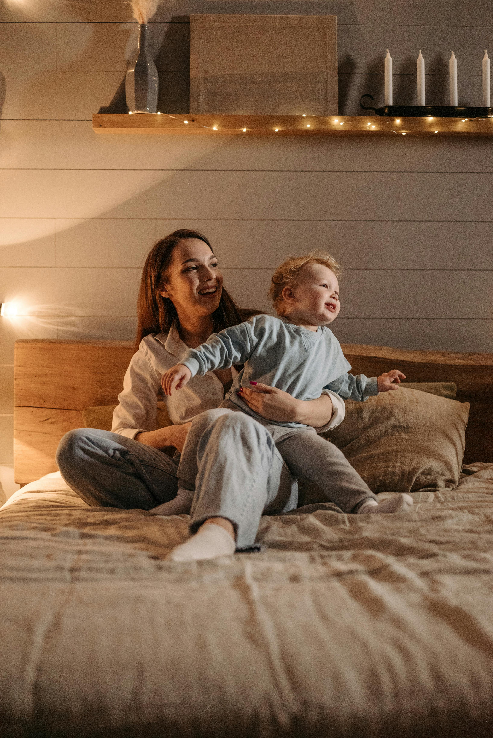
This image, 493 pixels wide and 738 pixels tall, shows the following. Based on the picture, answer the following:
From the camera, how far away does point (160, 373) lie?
1.61 m

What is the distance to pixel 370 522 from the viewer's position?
1.08m

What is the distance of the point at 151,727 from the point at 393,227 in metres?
1.94

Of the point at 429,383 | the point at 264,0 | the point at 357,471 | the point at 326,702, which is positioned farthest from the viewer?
the point at 264,0

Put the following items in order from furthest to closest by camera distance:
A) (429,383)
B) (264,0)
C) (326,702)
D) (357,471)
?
(264,0) → (429,383) → (357,471) → (326,702)

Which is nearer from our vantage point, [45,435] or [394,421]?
[394,421]

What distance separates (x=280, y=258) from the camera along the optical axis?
2.12 m

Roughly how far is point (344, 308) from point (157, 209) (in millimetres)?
819

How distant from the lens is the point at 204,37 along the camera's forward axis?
6.66 ft

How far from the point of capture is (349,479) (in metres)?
1.18

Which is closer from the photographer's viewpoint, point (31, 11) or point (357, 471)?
point (357, 471)

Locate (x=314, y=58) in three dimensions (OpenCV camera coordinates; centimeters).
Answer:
(25, -116, 203)

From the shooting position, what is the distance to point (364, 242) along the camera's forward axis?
2.12 meters

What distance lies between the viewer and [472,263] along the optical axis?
6.98ft

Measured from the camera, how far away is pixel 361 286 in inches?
83.7

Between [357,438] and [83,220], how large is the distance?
1345 mm

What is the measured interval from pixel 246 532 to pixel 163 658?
385 millimetres

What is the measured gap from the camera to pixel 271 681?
1.84 feet

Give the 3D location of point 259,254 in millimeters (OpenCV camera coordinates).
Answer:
(52, -446, 2117)

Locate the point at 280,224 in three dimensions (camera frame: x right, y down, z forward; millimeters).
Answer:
(133, -560, 2113)

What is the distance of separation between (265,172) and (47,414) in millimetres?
1225

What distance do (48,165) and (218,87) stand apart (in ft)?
2.36

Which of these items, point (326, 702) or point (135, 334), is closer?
point (326, 702)
